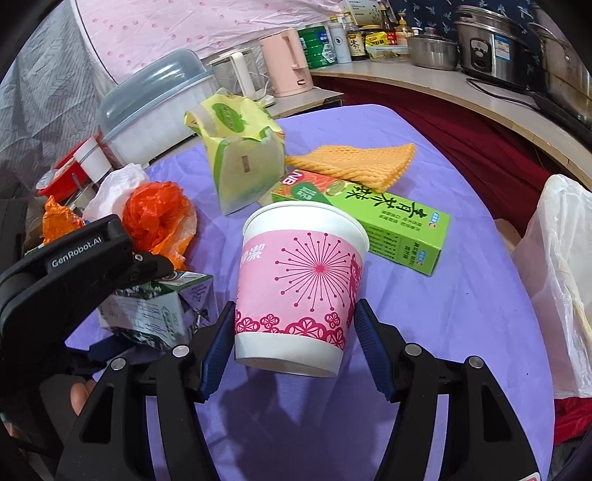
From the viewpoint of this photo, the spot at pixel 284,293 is 101 millimeters away.
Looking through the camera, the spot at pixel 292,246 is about 111 millimeters away.
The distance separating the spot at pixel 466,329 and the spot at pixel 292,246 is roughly 125 millimeters.
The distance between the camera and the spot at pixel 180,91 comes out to 464 millimeters.
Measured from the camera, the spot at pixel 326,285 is 105 millimeters away.
